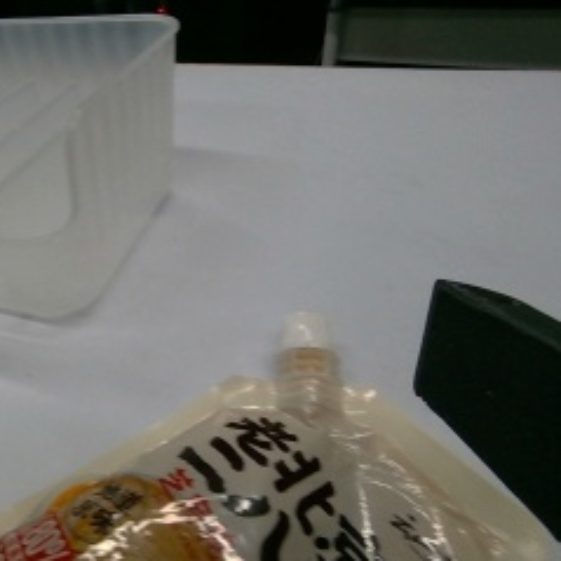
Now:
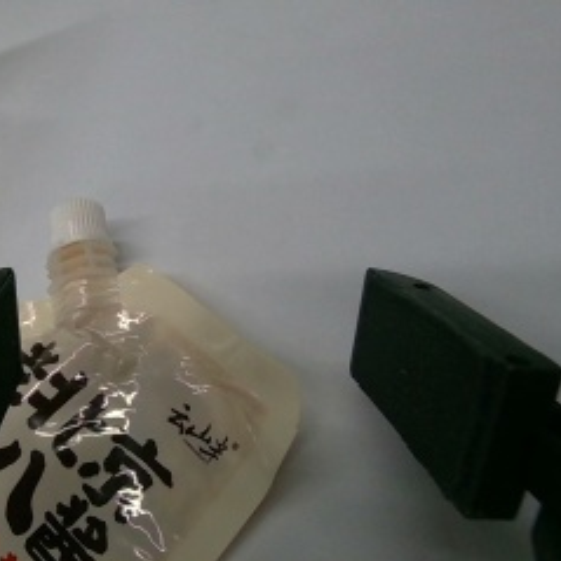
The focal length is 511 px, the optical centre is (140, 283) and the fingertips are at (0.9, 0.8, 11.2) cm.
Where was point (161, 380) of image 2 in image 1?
[383, 488]
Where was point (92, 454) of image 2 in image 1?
[324, 531]
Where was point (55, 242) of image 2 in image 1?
[293, 341]
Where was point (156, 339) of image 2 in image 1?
[377, 452]
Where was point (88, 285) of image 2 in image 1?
[319, 386]
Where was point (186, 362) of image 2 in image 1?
[407, 480]
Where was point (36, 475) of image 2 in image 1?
[282, 532]
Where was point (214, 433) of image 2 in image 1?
[440, 547]
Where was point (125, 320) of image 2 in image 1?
[353, 426]
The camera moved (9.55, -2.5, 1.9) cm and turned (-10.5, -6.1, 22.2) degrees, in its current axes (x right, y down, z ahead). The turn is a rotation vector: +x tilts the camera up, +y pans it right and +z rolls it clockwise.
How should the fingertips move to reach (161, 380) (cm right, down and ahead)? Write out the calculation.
Match in image 1: (383, 488)
Lens distortion: small
Without the rotation = (383, 488) rotated by (10.5, 6.1, -22.2) degrees = (486, 280)
Disparity in x = 486 − 161 = 325 px
Pixels from centre = 486 − 140 = 346 px
Depth = (focal length × move right − pixels from centre × move ahead) / disparity = (511 × 9.55 − 346 × 1.9) / 325 = (4880.05 − 657.4) / 325 = 4222.65 / 325 = 13.0 cm
Right of the camera = (x − centre x) × depth / focal length = (161 − 140) × 13.0 / 511 = 0.5 cm
Down from the camera = (y − centre y) × depth / focal length = (380 − 283) × 13.0 / 511 = 2.5 cm
Offset = (right, down, depth) − fingertips = (0.5, 2.5, 13.0) − (0.9, 0.8, 11.2) = (-0.4, 1.7, 1.8) cm
Would closing now pinch that exact spot? no
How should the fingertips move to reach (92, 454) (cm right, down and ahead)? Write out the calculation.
Match in image 1: (324, 531)
Lens distortion: small
Without the rotation = (324, 531) rotated by (10.5, 6.1, -22.2) degrees = (438, 340)
Disparity in x = 438 − 92 = 346 px
Pixels from centre = 438 − 140 = 298 px
Depth = (focal length × move right − pixels from centre × move ahead) / disparity = (511 × 9.55 − 298 × 1.9) / 346 = (4880.05 − 566.2) / 346 = 4313.85 / 346 = 12.5 cm
Right of the camera = (x − centre x) × depth / focal length = (92 − 140) × 12.5 / 511 = -1.2 cm
Down from the camera = (y − centre y) × depth / focal length = (454 − 283) × 12.5 / 511 = 4.2 cm
Offset = (right, down, depth) − fingertips = (-1.2, 4.2, 12.5) − (0.9, 0.8, 11.2) = (-2.1, 3.4, 1.3) cm
Would closing now pinch that exact spot? no
